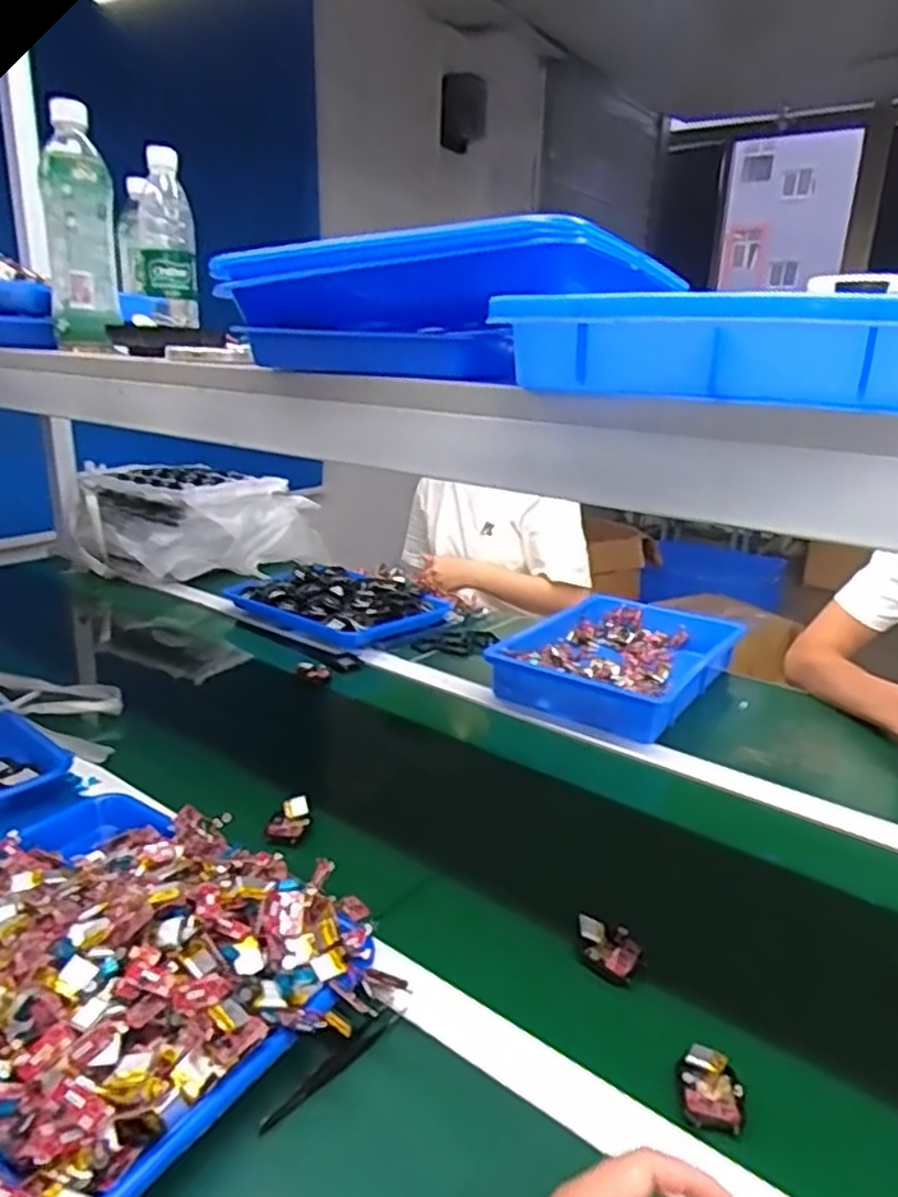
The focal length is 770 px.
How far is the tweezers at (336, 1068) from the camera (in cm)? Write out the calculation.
Opposite edges: (258, 1131), (395, 1011)
Physical size across the view ≈ 11.6 cm
Size in pixels = √((395 - 258)² + (1131 - 1011)²) = 182 px
Depth = focal length · physical size / size in pixels = 770 · 11.6 / 182 = 49.1 cm
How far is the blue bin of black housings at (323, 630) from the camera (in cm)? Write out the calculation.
Opposite edges: (226, 589), (444, 625)
Physical size across the view ≈ 35.3 cm
Size in pixels = √((444 - 226)² + (625 - 589)²) = 221 px
Depth = focal length · physical size / size in pixels = 770 · 35.3 / 221 = 123.0 cm
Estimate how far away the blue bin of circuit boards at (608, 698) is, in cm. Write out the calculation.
Opposite edges: (490, 645), (705, 690)
Physical size across the view ≈ 31.2 cm
Size in pixels = √((705 - 490)² + (690 - 645)²) = 220 px
Depth = focal length · physical size / size in pixels = 770 · 31.2 / 220 = 109.2 cm
